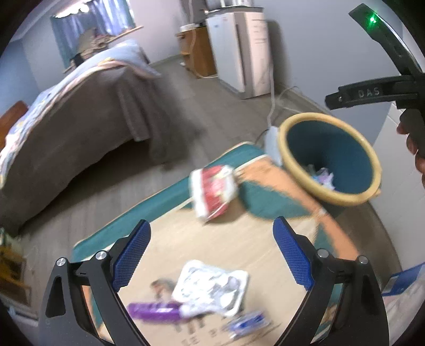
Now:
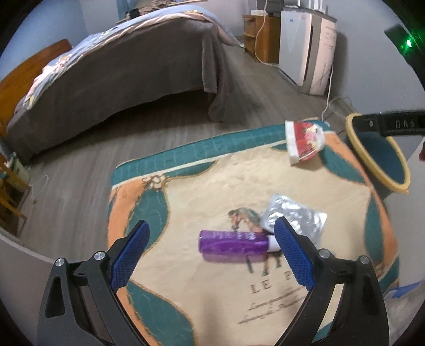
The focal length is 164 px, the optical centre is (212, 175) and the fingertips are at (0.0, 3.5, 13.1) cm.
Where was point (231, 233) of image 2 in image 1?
[152, 302]
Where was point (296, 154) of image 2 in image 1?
[204, 213]
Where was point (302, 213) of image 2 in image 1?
[214, 280]
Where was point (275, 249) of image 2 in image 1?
[190, 315]
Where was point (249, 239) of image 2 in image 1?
[166, 308]
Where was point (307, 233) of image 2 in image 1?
[222, 299]
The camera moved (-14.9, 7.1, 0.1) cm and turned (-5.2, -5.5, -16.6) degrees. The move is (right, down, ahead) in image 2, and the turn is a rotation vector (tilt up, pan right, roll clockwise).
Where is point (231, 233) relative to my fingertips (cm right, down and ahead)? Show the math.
Match in image 1: (152, 302)
Lens distortion: too large to triangulate
Estimated depth ≈ 19.5 cm
Right of the camera ≈ 2.3 cm
Down from the camera ≈ 7.1 cm
Offset = (right, down, depth) - fingertips = (2.3, 7.1, 19.5) - (0.0, 3.5, 13.1) = (2.3, 3.6, 6.4) cm
Is that point where the fingertips would close? no
